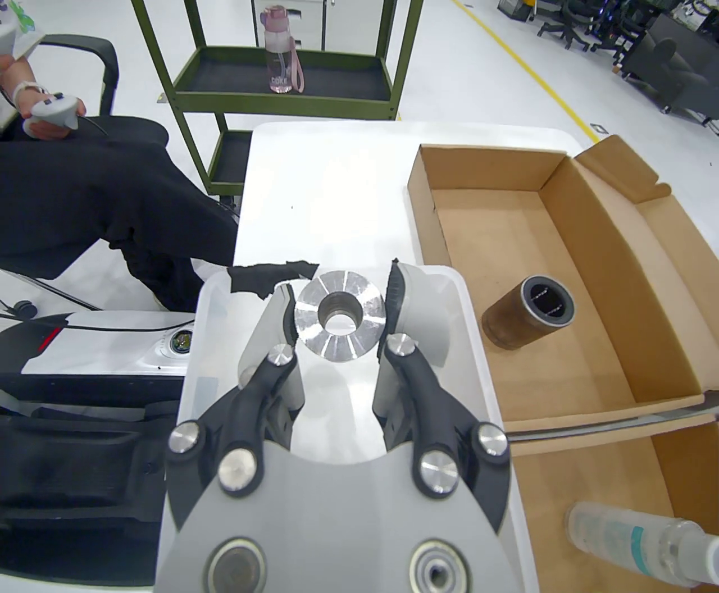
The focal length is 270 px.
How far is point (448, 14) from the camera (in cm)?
244.7
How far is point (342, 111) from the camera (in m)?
0.771
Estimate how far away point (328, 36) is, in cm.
132.0
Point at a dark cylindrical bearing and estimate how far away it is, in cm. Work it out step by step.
Location: (527, 318)
Endpoints: (515, 286), (539, 338)
Size in the image = sqrt((539 - 515)^2 + (338 - 286)^2) = 57 px
Real size ≈ 5.1 cm
Depth = focal length * real size / size in the image = 270 * 5.1 / 57 = 24.2 cm
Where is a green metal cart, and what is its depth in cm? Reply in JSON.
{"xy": [285, 105], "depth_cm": 75.1}
